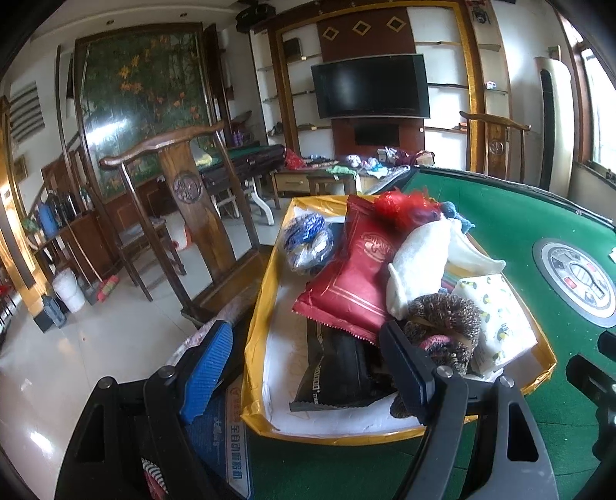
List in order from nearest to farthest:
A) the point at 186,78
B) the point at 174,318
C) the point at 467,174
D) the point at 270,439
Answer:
the point at 270,439 < the point at 467,174 < the point at 174,318 < the point at 186,78

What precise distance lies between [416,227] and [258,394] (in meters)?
0.172

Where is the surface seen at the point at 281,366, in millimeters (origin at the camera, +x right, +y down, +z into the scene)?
(-18, 81, 165)

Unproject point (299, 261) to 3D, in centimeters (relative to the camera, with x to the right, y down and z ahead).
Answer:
(-0.5, 0.2, 19.7)

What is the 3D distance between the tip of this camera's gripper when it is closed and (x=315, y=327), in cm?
4.7

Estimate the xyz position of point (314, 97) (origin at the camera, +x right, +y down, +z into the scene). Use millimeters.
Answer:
(109, -1914, 2338)

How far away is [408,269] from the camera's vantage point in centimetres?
15.2

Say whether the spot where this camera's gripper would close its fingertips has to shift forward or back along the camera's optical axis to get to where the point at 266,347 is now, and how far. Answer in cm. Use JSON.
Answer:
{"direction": "forward", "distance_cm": 4.6}

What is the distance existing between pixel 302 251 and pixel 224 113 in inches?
144.21

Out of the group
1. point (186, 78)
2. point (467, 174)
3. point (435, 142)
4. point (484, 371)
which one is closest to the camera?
point (484, 371)

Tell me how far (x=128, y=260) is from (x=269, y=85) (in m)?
2.673

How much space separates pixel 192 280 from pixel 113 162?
1.323 metres

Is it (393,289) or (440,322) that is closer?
(440,322)

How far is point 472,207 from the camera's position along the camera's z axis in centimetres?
38.8

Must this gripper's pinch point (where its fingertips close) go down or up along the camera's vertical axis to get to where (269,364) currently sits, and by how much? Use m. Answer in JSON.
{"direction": "down", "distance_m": 0.044}

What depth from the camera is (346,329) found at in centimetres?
14.2

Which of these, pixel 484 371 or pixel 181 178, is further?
pixel 181 178

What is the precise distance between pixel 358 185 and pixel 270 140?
1671 millimetres

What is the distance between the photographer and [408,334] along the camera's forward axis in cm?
12.5

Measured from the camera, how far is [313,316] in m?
0.148

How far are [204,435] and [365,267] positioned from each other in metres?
0.175

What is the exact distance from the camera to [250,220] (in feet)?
2.703

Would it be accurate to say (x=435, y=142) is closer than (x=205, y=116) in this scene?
Yes

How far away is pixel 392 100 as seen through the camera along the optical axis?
1.812 m

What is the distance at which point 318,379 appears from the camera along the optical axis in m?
0.136

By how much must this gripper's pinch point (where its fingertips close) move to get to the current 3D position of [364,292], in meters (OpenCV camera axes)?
(0.039, -0.013, 0.022)

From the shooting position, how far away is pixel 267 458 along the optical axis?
0.113 metres
